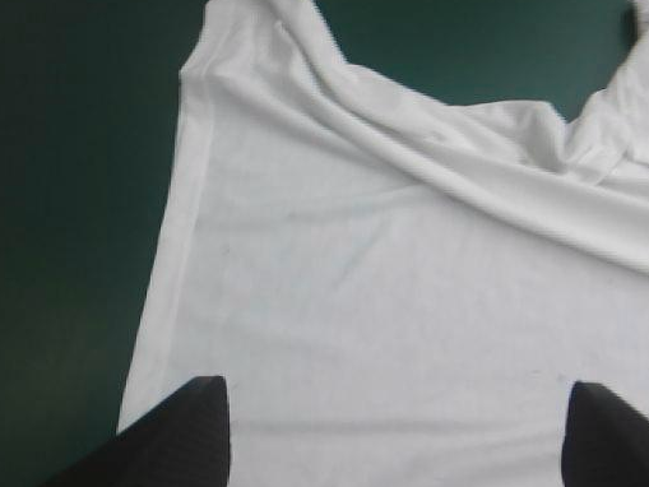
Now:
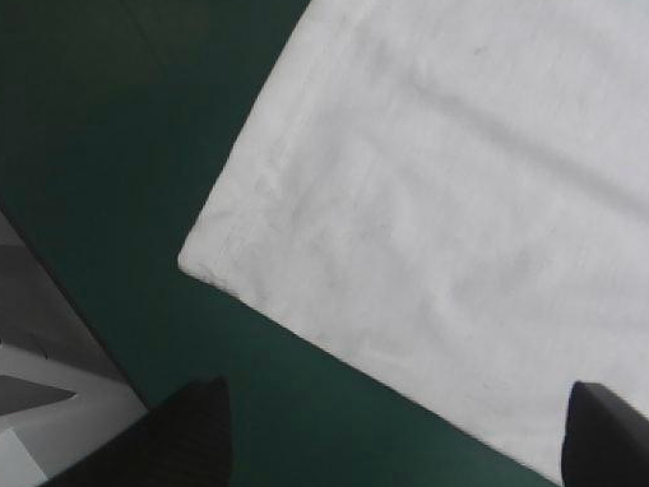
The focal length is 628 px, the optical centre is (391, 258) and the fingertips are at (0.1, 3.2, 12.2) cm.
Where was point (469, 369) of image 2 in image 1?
out of view
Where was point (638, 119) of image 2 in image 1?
[345, 376]
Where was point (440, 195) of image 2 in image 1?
[255, 486]
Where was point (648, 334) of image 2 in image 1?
out of view
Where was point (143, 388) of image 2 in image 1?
out of view
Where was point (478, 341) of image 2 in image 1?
out of view
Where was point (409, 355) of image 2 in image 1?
out of view
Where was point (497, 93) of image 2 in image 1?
[259, 406]
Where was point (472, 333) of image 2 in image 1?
out of view
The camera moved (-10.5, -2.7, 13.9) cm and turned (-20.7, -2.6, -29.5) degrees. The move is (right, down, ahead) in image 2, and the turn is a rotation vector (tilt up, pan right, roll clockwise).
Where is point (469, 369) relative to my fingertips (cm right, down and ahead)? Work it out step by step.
In image 1: out of view, so can't triangulate
Depth ≈ 25.5 cm
Right of the camera = (x - centre x) · depth / focal length = (469 - 391) · 25.5 / 628 = 3.2 cm
Down from the camera = (y - centre y) · depth / focal length = (369 - 258) · 25.5 / 628 = 4.5 cm
From the fingertips = (right, down, depth) - fingertips = (3.2, 4.5, 25.5) - (0.1, 3.2, 12.2) = (3.1, 1.3, 13.3) cm
If I closed now, would that point be between the fingertips? no
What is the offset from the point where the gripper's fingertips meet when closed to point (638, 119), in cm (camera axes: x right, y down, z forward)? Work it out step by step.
In image 1: (345, 376)
Lens distortion: small
With the camera's turn undone = (345, 376) rotated by (20.7, 2.6, 29.5) degrees = (378, 126)
Shift in x = 378 - 638 = -260 px
Pixels from centre = 378 - 391 = -13 px
Depth = (focal length · move right - pixels from centre · move ahead) / shift = (628 · (-10.5) - (-13) · 13.9) / (-260) = (-6594 - (-180.7)) / (-260) = -6413.3 / (-260) = 24.7 cm
Right of the camera = (x - centre x) · depth / focal length = (638 - 391) · 24.7 / 628 = 9.7 cm
Down from the camera = (y - centre y) · depth / focal length = (119 - 258) · 24.7 / 628 = -5.5 cm
From the fingertips = (right, down, depth) - fingertips = (9.7, -5.5, 24.7) - (0.1, 3.2, 12.2) = (9.6, -8.7, 12.5) cm
If I closed now, would that point be between the fingertips? no
